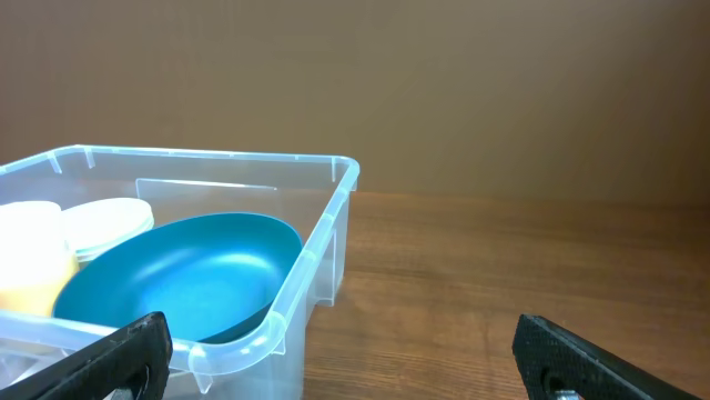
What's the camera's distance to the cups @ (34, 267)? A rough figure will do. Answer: Around 0.29m.
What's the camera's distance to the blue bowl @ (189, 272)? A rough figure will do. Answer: Around 0.38m.
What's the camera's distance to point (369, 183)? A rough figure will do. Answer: Around 0.64m.
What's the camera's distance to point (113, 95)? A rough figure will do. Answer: Around 0.64m.
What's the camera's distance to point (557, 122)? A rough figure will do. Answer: Around 0.55m.
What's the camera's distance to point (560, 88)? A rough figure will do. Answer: Around 0.53m.
